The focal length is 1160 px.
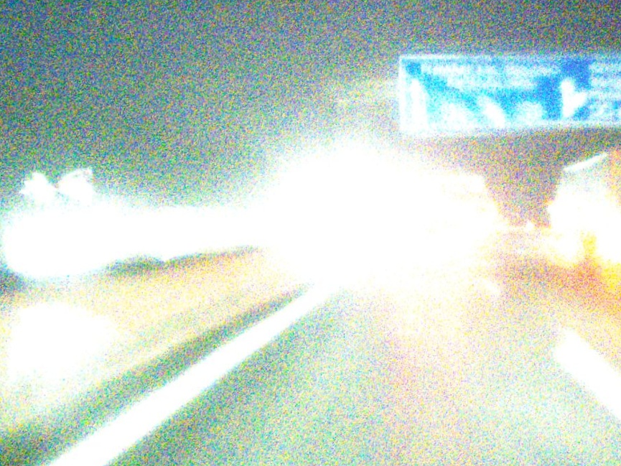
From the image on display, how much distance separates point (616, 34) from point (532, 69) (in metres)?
4.48

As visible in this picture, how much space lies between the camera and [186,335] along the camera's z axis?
15400 millimetres

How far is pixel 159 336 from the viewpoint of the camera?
1428 centimetres

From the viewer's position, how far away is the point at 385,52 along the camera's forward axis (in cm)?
5739

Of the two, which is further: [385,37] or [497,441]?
[385,37]

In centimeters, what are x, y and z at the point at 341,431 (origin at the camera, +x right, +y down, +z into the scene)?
(24, 144, 882)

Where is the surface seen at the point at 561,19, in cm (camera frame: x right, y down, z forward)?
(1244, -1011, 5644)

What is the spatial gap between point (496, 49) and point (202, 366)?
153 feet

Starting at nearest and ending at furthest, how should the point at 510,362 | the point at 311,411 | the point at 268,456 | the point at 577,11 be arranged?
the point at 268,456
the point at 311,411
the point at 510,362
the point at 577,11

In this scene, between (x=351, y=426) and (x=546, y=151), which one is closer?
(x=351, y=426)

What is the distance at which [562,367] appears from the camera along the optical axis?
41.6 ft

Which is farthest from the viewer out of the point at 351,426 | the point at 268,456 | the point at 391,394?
the point at 391,394

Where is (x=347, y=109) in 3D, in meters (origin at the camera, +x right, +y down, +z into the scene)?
(1.83, -5.85, 57.76)

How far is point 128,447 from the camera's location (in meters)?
8.45

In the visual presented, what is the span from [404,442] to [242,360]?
216 inches

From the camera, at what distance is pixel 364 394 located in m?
10.6

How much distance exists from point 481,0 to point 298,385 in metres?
47.6

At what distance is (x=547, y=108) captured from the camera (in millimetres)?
56892

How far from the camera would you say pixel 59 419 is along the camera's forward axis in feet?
32.1

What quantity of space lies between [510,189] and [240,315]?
1549 inches

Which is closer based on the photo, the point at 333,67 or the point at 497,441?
the point at 497,441

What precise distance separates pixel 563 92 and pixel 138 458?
168 feet

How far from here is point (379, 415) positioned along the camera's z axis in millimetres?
9541
